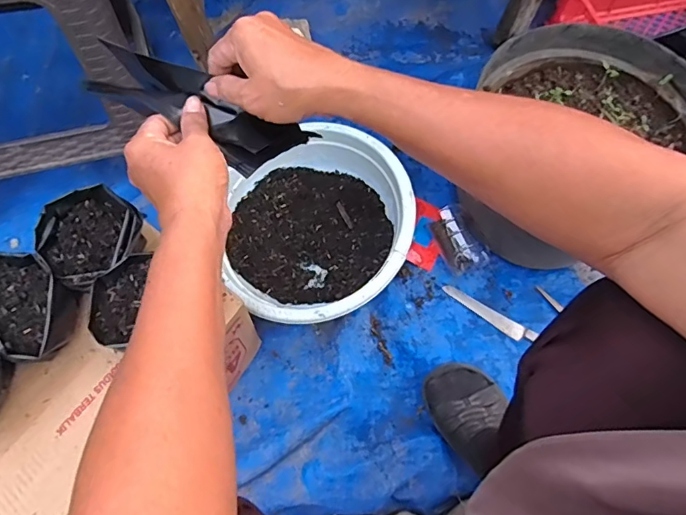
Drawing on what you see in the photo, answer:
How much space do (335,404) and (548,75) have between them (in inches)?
22.16

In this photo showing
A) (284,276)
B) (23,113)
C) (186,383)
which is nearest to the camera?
(186,383)

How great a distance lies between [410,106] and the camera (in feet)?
0.978

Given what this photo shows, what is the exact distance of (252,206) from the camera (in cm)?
78.2

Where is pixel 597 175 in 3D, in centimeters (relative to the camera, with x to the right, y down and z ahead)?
(13.6, -4.5, 26.8)

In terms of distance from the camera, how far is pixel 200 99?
369 mm

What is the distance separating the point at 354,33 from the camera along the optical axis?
95.6 cm

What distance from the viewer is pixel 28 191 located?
0.788 m

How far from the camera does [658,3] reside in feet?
3.255

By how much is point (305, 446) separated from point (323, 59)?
52.9 cm

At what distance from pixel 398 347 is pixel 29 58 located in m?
0.880

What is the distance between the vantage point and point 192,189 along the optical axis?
30.9cm

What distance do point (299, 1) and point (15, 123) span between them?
1.990ft

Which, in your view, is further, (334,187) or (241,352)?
(334,187)

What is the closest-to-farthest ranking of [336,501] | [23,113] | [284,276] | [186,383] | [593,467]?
[186,383], [593,467], [336,501], [284,276], [23,113]

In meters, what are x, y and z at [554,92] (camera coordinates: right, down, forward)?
(0.300, -0.237, 0.696)

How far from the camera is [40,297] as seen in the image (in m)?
0.511

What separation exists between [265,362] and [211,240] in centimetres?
46.2

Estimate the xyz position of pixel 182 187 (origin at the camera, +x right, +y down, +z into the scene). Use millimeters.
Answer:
(-105, -46, 308)

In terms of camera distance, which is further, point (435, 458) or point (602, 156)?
point (435, 458)

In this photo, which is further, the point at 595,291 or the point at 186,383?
the point at 595,291

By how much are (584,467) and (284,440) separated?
1.469 ft

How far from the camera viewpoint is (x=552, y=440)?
320 mm
